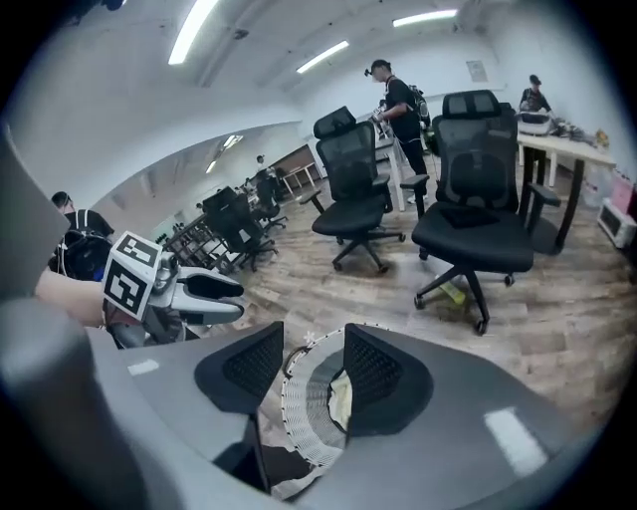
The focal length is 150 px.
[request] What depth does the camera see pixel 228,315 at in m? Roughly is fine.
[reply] 0.2 m
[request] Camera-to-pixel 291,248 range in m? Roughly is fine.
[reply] 2.0 m
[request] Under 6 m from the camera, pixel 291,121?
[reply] Yes
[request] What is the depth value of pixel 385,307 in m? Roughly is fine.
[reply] 0.8 m
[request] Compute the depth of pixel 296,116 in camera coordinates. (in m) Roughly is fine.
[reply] 3.5 m
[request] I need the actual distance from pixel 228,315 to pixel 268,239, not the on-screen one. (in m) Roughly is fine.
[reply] 2.5 m
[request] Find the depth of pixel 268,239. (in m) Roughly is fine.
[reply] 2.6 m
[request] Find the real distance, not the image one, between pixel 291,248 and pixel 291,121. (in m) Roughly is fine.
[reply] 3.8 m
